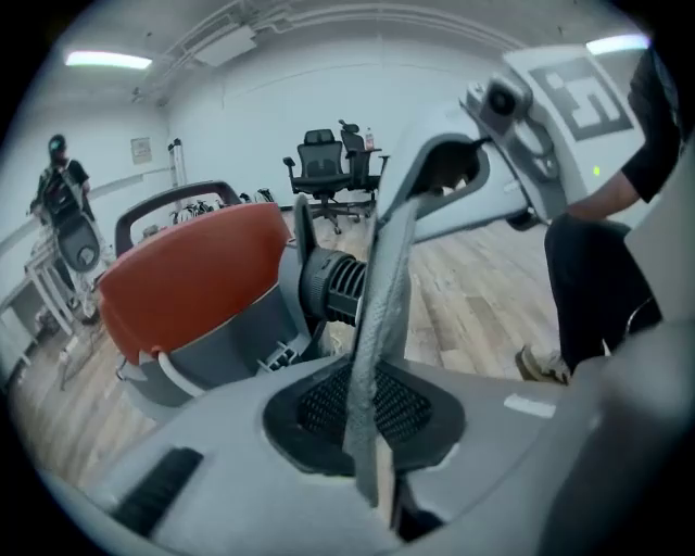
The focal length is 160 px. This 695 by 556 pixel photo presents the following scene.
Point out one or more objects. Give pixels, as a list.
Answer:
- black ribbed inlet (332, 286)

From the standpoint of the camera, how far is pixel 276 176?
7.411 ft

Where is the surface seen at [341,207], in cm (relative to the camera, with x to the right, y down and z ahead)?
(-14.4, -95.3, 224.7)

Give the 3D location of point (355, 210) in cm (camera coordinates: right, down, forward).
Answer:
(5.3, -85.6, 209.3)

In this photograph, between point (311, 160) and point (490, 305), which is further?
point (311, 160)

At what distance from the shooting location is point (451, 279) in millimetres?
765

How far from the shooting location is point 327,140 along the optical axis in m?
1.591

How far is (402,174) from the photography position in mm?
104

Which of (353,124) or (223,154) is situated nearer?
(353,124)

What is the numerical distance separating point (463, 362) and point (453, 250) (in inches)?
34.21

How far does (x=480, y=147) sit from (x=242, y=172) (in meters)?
3.324

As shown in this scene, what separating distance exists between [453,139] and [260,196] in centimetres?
271.1

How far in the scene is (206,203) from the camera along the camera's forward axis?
2464 millimetres

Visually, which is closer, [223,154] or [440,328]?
[440,328]

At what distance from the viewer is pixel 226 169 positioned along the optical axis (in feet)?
7.200

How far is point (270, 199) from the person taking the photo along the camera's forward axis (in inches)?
87.42

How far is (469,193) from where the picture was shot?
84 millimetres

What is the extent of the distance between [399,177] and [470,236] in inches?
63.57
